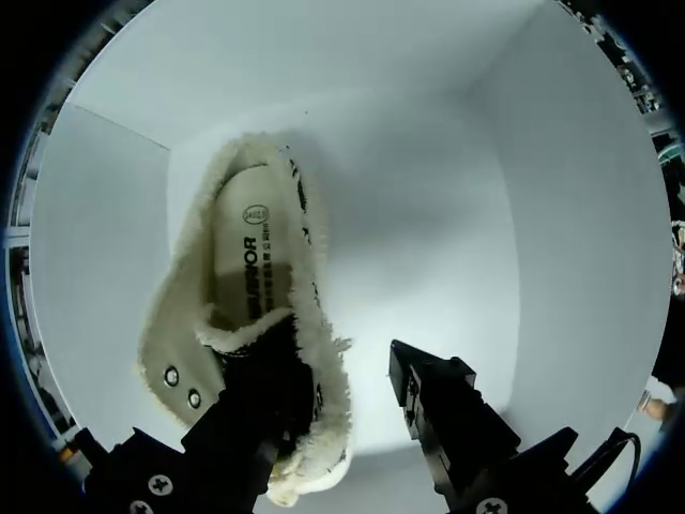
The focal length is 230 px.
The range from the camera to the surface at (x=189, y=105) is ten centimetres.
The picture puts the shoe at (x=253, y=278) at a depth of ten centimetres.
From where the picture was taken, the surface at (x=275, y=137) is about fourteen centimetres away.
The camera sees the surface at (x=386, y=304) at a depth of fifteen centimetres.
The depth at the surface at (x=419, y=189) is fifteen centimetres.
